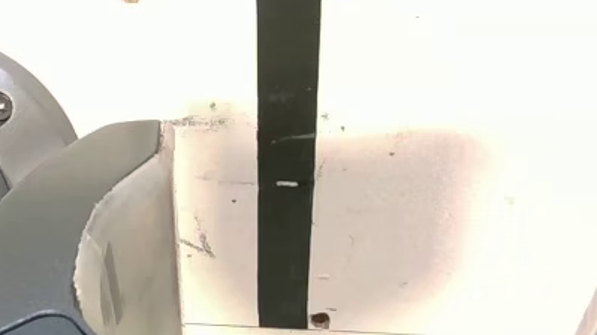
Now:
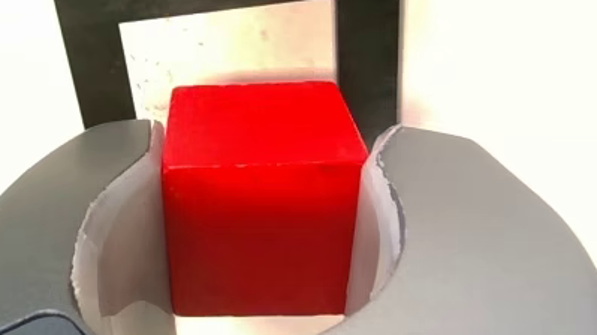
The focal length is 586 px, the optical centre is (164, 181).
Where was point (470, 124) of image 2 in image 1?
out of view
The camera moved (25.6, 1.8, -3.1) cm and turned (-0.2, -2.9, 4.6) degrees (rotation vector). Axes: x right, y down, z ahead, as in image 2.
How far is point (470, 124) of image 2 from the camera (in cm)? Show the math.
Same point in image 1: out of view, so can't triangulate
Depth by eye ~ 16.4 cm
